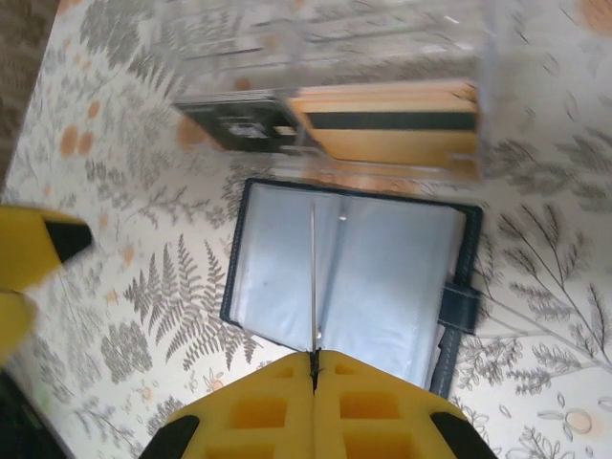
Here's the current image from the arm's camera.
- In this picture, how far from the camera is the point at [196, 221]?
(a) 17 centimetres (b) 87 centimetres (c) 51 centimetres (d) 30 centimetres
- (d)
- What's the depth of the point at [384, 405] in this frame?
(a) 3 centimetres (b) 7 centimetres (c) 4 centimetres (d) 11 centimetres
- (b)
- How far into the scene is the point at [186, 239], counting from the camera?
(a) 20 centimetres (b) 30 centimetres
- (b)
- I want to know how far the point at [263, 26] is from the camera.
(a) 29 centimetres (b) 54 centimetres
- (a)
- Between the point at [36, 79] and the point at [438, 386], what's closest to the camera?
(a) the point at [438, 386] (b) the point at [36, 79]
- (a)
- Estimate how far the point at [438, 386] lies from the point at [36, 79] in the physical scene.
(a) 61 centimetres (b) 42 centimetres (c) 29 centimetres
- (a)
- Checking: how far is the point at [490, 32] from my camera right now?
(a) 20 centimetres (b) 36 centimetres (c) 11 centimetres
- (a)
